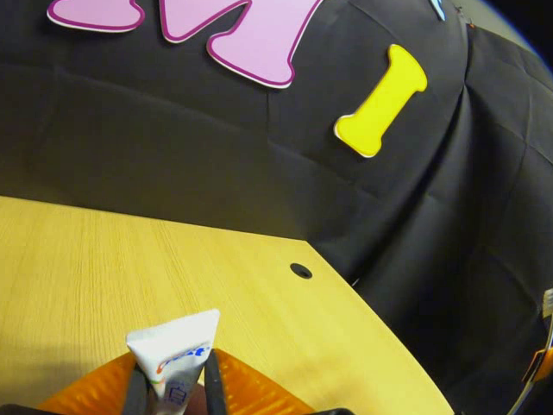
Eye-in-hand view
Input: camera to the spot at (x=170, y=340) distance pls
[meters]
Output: 0.090 meters
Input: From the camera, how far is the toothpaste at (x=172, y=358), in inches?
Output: 3.6 inches
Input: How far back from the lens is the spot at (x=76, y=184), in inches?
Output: 12.4 inches
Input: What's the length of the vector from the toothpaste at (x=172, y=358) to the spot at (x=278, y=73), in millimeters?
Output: 383 millimeters
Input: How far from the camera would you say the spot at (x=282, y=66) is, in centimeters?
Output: 34.3 centimeters
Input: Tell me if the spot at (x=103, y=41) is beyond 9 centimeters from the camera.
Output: yes
